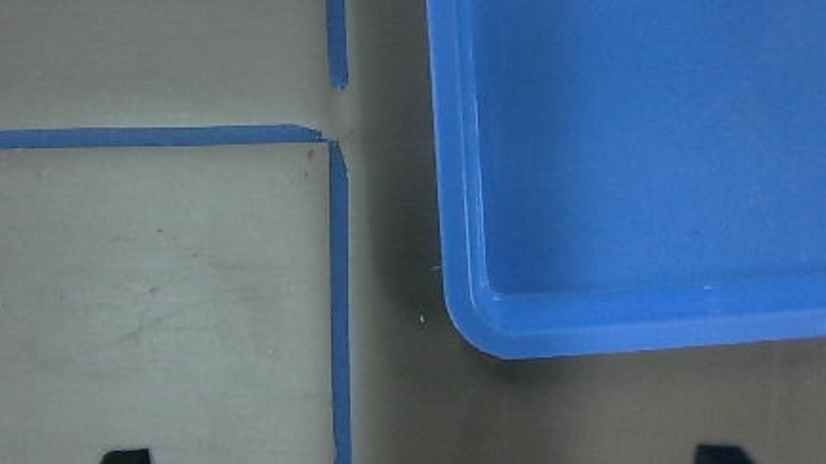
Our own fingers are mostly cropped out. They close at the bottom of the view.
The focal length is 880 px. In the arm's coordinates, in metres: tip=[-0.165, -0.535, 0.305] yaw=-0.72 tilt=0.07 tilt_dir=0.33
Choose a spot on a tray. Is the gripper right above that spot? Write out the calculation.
Tray: at (699, 4)
Going straight down, the gripper lands at: (366, 218)
Gap right in the picture ≈ 0.175 m
Gap up in the picture ≈ 0.110 m
Picture right, in the arm's axes = (cos(yaw), sin(yaw)) = (cos(-0.72), sin(-0.72)) = (0.752, -0.659)
Picture up, in the arm's axes = (-sin(yaw), cos(yaw)) = (0.659, 0.752)
Move = gap right × picture right + gap up × picture up = 0.175 × (0.752, -0.659) + 0.110 × (0.659, 0.752) = (0.204, -0.033) m
New position = tip + move = (-0.165, -0.535) + (0.204, -0.033) = (0.039, -0.568) m
Length of the move = √(0.204² + (-0.033)²) = 0.207 m
Lined up (within 0.02 m)? 0.207 ≥ 0.02, so no
